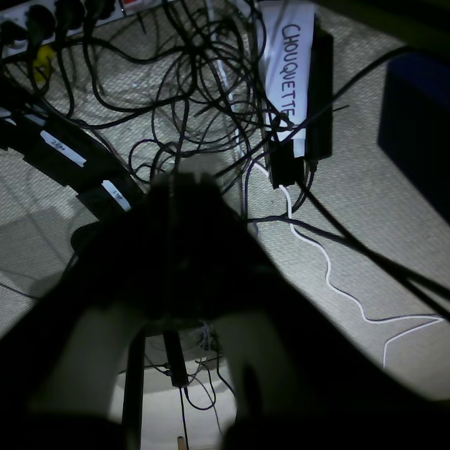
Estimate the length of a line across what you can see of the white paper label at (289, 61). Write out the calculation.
Real span ≈ 7.7 cm
Edges: (262, 59), (309, 63)
Span in pixels = √((309 - 262)² + (63 - 59)²) = 47 px
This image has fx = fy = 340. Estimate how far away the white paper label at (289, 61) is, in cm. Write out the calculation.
Distance from the camera = focal length × real span / span in pixels = 340 × 7.7 / 47 = 55.7 cm
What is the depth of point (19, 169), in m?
0.75
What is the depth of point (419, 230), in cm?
87.0
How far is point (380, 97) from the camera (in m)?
0.64
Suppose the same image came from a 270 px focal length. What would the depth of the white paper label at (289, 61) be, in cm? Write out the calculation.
Distance from the camera = focal length × real span / span in pixels = 270 × 7.7 / 47 = 44.2 cm
